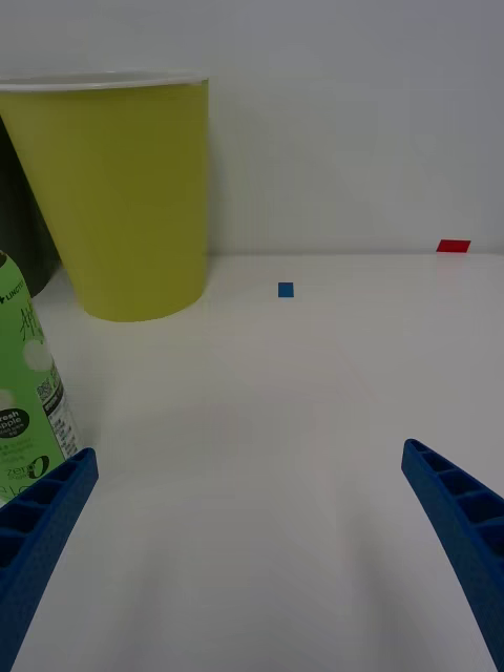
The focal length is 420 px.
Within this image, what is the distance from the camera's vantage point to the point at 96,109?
0.318 metres

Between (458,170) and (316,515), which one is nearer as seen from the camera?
(316,515)

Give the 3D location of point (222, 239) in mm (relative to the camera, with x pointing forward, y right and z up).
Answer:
(595, -37, 143)

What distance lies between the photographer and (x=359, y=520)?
0.867ft

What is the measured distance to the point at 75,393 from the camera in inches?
14.50

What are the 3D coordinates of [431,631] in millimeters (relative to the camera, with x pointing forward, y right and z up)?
(213, 96, -153)

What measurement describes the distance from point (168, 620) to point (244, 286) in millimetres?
379

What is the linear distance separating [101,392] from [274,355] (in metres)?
0.165

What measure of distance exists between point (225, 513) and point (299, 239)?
0.423 metres

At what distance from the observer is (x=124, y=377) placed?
0.385 m

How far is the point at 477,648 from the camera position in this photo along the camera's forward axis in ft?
0.678

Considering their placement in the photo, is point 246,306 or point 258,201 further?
point 258,201

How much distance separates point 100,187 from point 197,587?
0.321m

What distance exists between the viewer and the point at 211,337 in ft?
1.431

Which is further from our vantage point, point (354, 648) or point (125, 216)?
point (125, 216)

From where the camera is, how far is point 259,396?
0.361m

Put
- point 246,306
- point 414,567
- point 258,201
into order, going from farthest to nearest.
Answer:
point 258,201 → point 246,306 → point 414,567

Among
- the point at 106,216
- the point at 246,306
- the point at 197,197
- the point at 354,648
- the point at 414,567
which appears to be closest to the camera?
the point at 354,648

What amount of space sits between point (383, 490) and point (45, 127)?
37.8cm

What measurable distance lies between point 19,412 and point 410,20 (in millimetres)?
531

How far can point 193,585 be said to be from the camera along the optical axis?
0.767 feet

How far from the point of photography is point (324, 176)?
54.0 centimetres

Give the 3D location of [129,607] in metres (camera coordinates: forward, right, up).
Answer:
(0.225, -0.065, -0.148)
